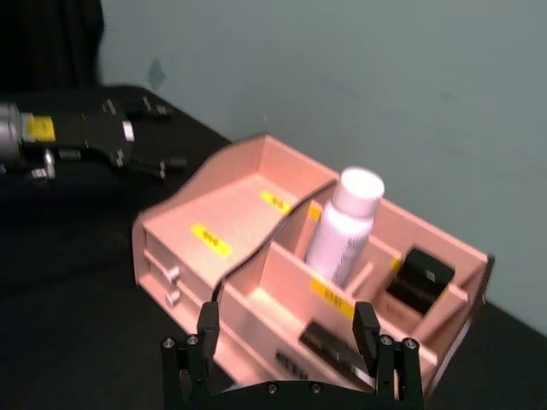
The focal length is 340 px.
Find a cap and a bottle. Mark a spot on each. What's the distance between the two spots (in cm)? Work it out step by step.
Cap: at (360, 190), depth ≈ 24.9 cm
Bottle: at (340, 235), depth ≈ 26.4 cm
Offset across the image ≈ 3.7 cm
Depth offset = 26.4 - 24.9 = 1.5 cm
Total distance = √(offset across the image² + depth offset²) = √(3.7² + 1.5²) = 4.0 cm
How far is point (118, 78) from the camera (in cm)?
89.9
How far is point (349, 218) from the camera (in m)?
0.26
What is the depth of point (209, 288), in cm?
29.0
